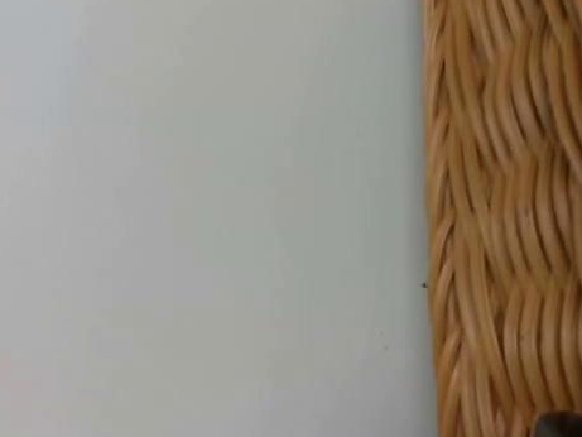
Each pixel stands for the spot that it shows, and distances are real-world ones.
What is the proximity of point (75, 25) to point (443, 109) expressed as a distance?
8.9cm

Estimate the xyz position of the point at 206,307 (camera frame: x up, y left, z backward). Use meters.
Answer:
(-0.022, 0.021, -0.190)

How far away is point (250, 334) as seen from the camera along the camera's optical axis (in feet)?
0.638

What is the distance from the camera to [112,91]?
7.37 inches

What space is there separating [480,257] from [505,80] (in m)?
0.040

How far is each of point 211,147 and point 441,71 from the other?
6.0 centimetres

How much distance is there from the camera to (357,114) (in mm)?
217

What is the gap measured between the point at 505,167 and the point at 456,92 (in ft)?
0.087

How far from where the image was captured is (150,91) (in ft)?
0.628

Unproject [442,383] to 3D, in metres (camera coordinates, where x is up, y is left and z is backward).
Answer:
(-0.037, -0.034, -0.170)

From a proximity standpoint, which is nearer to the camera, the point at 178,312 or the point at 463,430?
the point at 463,430

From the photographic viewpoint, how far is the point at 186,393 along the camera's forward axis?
0.186 meters

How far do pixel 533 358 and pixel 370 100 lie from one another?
96 mm

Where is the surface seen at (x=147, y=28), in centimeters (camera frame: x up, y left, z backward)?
(4.6, 3.5, -19.3)

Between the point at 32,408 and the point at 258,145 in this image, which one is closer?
the point at 32,408

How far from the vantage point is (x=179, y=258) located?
0.189 meters

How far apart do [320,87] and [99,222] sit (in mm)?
71

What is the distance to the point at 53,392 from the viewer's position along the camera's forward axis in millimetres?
173

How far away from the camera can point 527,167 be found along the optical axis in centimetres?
16.2

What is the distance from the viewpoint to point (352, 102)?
0.710 ft
